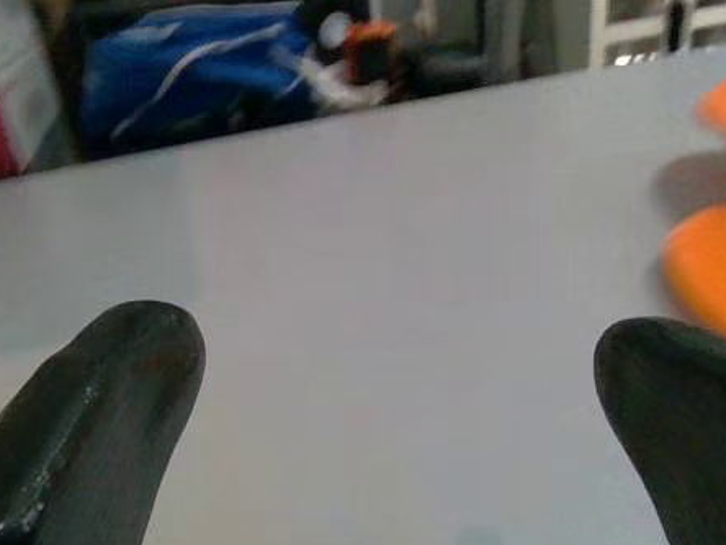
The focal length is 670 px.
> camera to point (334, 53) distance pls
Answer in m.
1.005 meters.
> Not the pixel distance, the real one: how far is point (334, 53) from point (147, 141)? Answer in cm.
32.4 centimeters.
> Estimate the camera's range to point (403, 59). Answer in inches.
35.0 inches.
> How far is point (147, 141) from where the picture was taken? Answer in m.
0.849 meters.
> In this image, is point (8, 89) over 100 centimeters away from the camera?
No.
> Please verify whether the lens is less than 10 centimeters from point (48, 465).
Yes.
